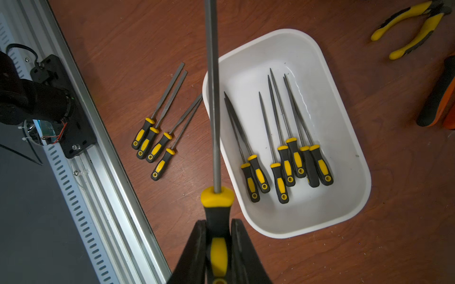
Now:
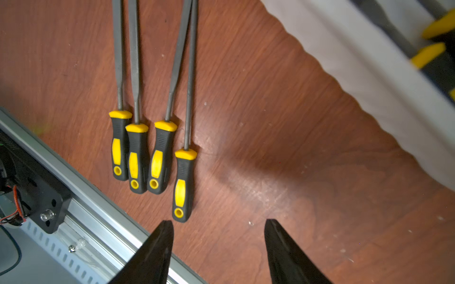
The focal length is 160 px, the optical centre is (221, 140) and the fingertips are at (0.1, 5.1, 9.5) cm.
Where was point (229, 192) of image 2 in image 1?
[181, 176]
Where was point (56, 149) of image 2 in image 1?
[102, 116]
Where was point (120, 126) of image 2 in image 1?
[148, 125]
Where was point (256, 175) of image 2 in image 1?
[194, 174]
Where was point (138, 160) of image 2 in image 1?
[148, 143]
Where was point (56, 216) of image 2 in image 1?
[80, 150]
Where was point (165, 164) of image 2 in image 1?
[160, 151]
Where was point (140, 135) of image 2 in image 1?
[154, 133]
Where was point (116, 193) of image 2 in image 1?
[124, 153]
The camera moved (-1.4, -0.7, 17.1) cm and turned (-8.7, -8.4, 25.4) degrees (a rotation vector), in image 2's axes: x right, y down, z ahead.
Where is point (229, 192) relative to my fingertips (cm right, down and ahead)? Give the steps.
Same point in image 1: (181, 176)
Lens distortion: small
With the camera's turn undone = (181, 176) rotated by (8.7, 8.4, -25.4) degrees = (218, 159)
Shift in y = 159 - 192 = -33 px
Pixels from centre = 159 - 140 = 19 px
Depth = (focal length * move down - pixels from centre * move ahead) / shift = (160 * (-0.7) - 19 * 17.1) / (-33) = (-112 - 324.9) / (-33) = -436.9 / (-33) = 13.2 cm
Right of the camera ≈ 0.7 cm
Down from the camera ≈ 4.0 cm
Offset = (right, down, depth) - fingertips = (0.7, 4.0, 13.2) - (0.1, 5.1, 9.5) = (0.6, -1.1, 3.7) cm
Between the fingers? no
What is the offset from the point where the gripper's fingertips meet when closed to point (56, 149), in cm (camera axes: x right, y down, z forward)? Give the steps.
Same point in image 1: (102, 116)
Lens distortion: small
With the camera's turn undone = (102, 116) rotated by (8.7, 8.4, -25.4) degrees = (130, 140)
Shift in x = 130 - 56 = 74 px
Pixels from centre = 130 - 221 = -91 px
Depth = (focal length * move right - pixels from centre * move ahead) / shift = (160 * (-1.4) - (-91) * 17.1) / 74 = (-224 - (-1556.1)) / 74 = 1332.1 / 74 = 18.0 cm
Right of the camera = (x - centre x) * depth / focal length = (56 - 221) * 18.0 / 160 = -18.6 cm
Down from the camera = (y - centre y) * depth / focal length = (149 - 140) * 18.0 / 160 = 1.0 cm
Offset = (right, down, depth) - fingertips = (-18.6, 1.0, 18.0) - (0.1, 5.1, 9.5) = (-18.7, -4.1, 8.5) cm
Between the fingers? no
